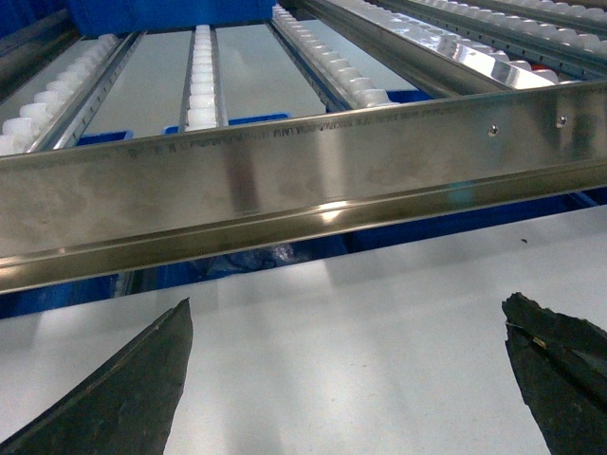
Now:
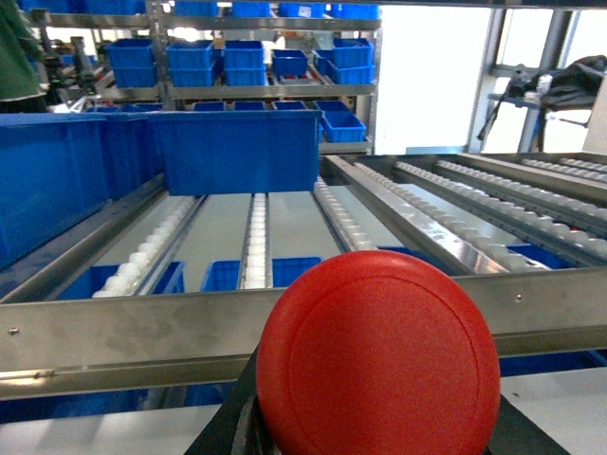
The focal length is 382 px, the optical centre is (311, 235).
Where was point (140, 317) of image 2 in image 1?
[29, 187]
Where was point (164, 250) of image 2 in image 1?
[76, 102]
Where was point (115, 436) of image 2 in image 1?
[57, 335]
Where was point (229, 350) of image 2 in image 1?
[176, 222]
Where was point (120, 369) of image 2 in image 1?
[30, 261]
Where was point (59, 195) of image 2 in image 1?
out of view
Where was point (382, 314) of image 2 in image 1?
moved
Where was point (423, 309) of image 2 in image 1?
moved
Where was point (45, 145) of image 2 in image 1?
out of view
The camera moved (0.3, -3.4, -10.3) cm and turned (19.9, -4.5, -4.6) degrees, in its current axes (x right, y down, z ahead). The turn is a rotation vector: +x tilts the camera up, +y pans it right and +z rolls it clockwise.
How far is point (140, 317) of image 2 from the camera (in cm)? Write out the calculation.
Same point in image 1: (29, 187)
Lens distortion: small
Without the rotation = (29, 187) rotated by (-19.9, 4.5, 4.6) degrees = (70, 300)
Parallax in x = 70 − 140 = -70 px
Pixels from centre = 70 − 311 = -241 px
Depth = (focal length × move right − pixels from centre × move ahead) / parallax = (382 × 0.3 − (-241) × (-10.3)) / (-70) = (114.6 − 2482.3) / (-70) = -2367.7 / (-70) = 33.8 cm
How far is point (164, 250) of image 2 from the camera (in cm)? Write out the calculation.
Same point in image 1: (76, 102)
Lens distortion: small
Without the rotation = (76, 102) rotated by (-19.9, 4.5, 4.6) degrees = (133, 227)
Parallax in x = 133 − 164 = -31 px
Pixels from centre = 133 − 311 = -178 px
Depth = (focal length × move right − pixels from centre × move ahead) / parallax = (382 × 0.3 − (-178) × (-10.3)) / (-31) = (114.6 − 1833.4) / (-31) = -1718.8 / (-31) = 55.4 cm
